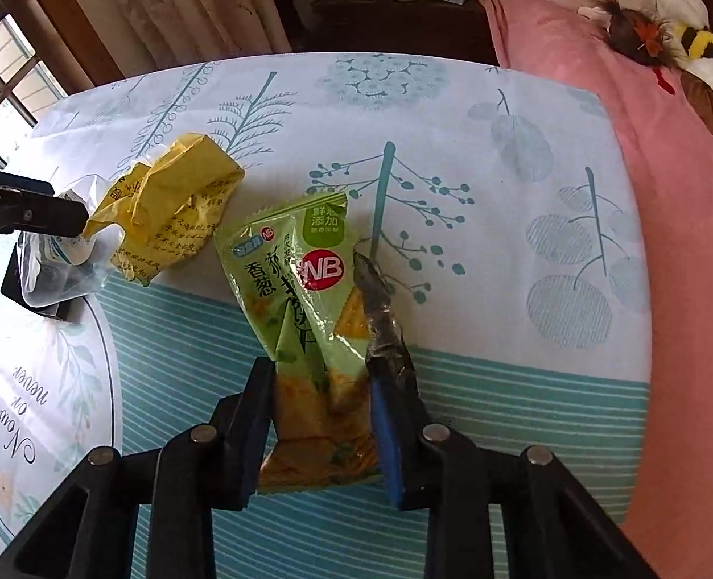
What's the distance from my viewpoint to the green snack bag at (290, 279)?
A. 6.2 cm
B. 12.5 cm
B. 12.5 cm
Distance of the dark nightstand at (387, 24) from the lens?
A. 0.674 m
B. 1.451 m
A. 0.674 m
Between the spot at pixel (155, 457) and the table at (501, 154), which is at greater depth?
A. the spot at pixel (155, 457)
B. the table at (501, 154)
B. the table at (501, 154)
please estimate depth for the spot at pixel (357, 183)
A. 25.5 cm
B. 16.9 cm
B. 16.9 cm
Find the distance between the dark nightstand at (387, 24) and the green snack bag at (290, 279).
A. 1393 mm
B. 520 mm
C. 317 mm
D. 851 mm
D. 851 mm
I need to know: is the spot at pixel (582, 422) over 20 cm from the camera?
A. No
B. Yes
A. No
